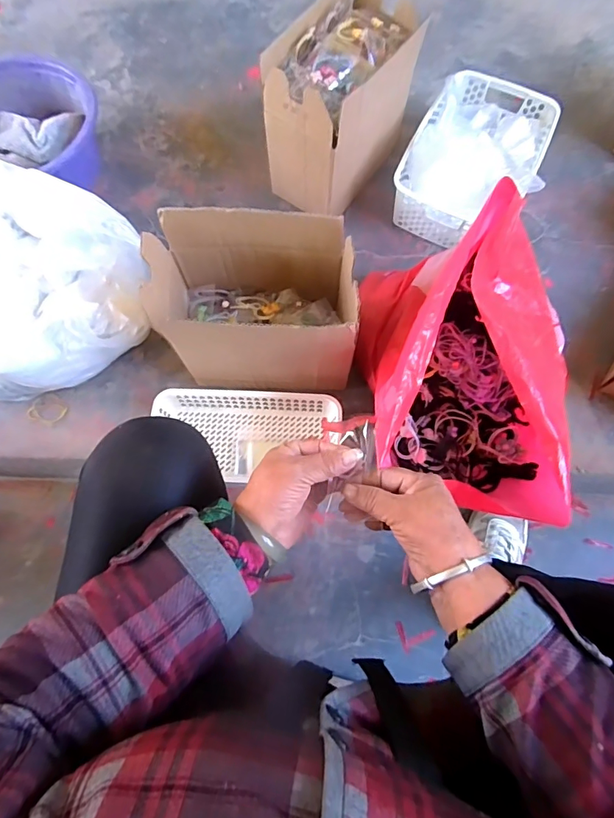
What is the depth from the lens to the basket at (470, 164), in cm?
76.6
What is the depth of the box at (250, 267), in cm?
59.6
